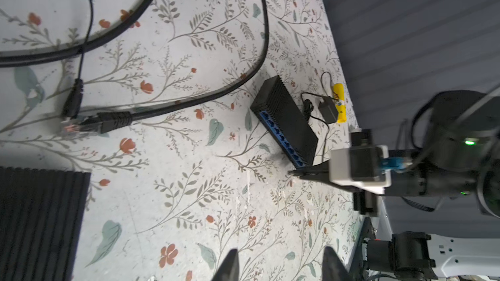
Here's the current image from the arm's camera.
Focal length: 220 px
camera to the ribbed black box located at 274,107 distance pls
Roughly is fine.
From the viewpoint of this photo, the ribbed black box located at 274,107 is 12 in away.
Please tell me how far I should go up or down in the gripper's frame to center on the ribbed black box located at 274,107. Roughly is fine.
The up/down move of the end effector in its own frame that lines it up with the ribbed black box located at 274,107 is 1 in down.
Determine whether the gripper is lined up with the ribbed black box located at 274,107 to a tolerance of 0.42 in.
no
